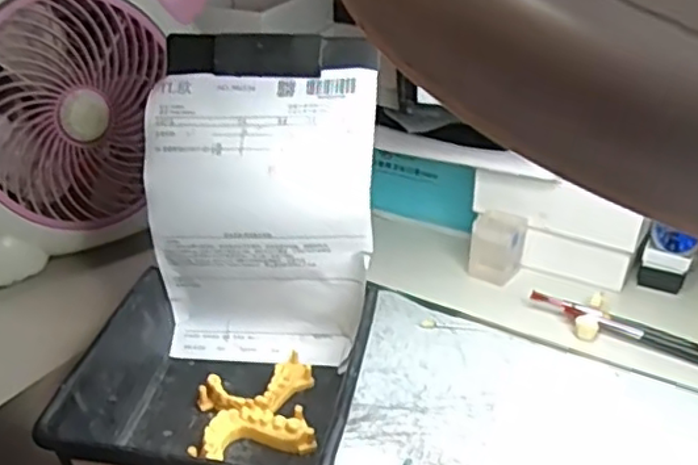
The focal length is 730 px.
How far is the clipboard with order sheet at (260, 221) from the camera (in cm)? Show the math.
Edge pixels: (260, 34), (260, 363)
True size ≈ 22.3 cm
Size in pixels = 363 - 34 = 329 px
Distance from the camera = focal length × true size / size in pixels = 730 × 22.3 / 329 = 49.5 cm
